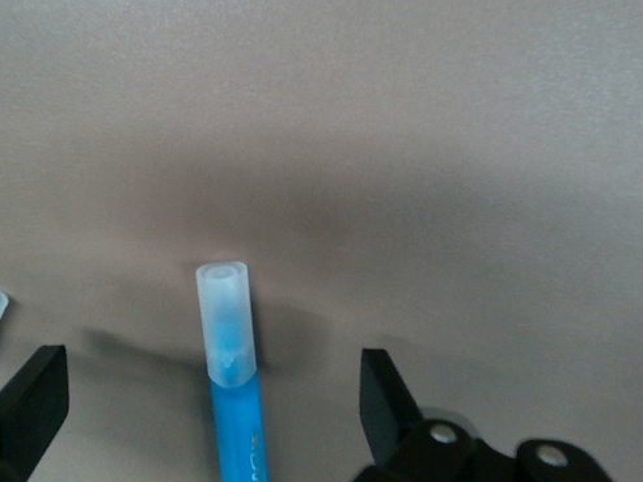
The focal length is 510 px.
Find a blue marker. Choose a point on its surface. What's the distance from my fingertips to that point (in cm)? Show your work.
Where the fingertips would meet: at (219, 362), depth ≈ 16.4 cm
Blue marker: at (221, 280), depth ≈ 15.2 cm
Forward = object depth − fingertip depth = 15.2 − 16.4 = -1.2 cm
Right of the fingertips ≈ 0.1 cm
Down from the fingertips ≈ -2.9 cm
Distance = √(forward² + right² + down²) = √((-1.2)² + 0.1² + (-2.9)²) = 3.1 cm
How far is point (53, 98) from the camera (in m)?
0.147
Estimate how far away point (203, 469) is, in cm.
17.4
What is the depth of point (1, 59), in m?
0.145
